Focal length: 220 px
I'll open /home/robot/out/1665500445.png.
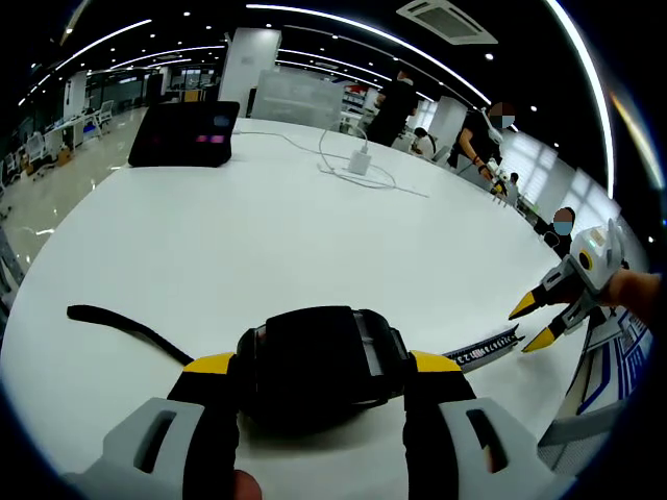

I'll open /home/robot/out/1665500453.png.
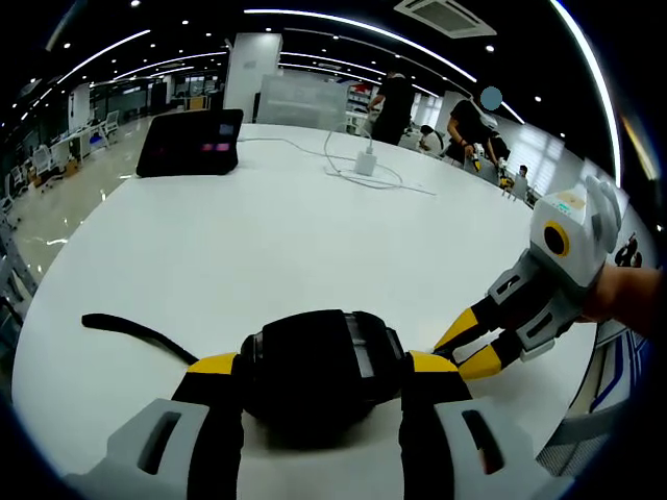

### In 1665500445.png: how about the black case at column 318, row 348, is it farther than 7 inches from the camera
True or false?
False.

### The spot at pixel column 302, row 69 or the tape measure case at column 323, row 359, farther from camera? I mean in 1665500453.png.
spot at pixel column 302, row 69

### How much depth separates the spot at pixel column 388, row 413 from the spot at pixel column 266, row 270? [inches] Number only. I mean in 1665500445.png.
3.0

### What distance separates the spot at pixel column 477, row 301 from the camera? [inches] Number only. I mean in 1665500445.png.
10.0

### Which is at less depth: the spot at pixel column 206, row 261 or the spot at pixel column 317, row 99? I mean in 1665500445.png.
spot at pixel column 206, row 261

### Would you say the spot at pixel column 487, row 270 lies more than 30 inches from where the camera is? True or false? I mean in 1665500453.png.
False.

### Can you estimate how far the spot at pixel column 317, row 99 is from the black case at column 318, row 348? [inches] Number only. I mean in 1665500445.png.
46.1

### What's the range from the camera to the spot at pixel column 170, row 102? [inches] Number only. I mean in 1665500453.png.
138.9

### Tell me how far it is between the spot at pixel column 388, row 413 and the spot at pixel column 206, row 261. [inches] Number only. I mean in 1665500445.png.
8.1

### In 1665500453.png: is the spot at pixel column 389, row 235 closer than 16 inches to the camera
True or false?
True.

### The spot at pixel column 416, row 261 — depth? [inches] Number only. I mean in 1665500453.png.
10.9

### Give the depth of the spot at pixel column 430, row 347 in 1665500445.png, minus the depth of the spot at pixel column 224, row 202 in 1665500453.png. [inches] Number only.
-4.4

